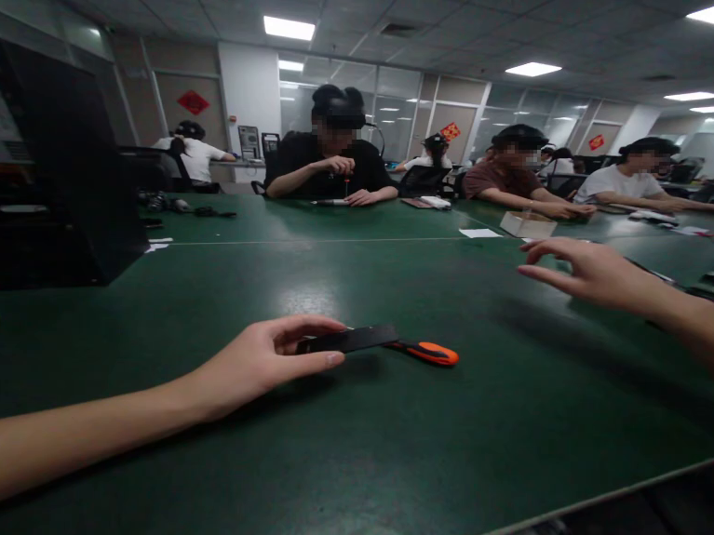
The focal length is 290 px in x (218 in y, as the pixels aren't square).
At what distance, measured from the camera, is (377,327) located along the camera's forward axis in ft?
1.009

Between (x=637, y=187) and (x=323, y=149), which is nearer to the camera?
(x=323, y=149)

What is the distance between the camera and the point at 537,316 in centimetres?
42.8

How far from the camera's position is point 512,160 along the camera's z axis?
128.4 cm

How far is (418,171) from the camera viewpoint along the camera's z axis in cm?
280.3

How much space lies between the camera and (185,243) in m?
0.630

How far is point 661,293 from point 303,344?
1.144ft

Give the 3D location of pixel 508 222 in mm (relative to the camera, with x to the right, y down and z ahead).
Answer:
(463, -183, 868)

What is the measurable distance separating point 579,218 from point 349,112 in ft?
3.421

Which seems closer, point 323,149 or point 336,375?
point 336,375

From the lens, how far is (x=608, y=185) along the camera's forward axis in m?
1.862

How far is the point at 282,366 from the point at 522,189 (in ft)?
5.582

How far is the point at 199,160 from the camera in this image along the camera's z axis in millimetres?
2297

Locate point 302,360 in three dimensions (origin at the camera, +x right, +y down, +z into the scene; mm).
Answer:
(-45, 102, 248)

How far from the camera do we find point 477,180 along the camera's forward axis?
141.8cm

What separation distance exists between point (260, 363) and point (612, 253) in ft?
1.192

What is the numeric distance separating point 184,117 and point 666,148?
19.097ft

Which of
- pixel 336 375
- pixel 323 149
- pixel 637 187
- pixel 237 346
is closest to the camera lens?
pixel 237 346

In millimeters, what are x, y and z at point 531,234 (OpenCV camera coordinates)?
(493, -123, 805)

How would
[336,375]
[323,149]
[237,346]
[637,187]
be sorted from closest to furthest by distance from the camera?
[237,346] → [336,375] → [323,149] → [637,187]

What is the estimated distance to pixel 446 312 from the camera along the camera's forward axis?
0.426 metres

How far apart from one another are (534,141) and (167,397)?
1707 millimetres

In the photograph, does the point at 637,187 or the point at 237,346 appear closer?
the point at 237,346
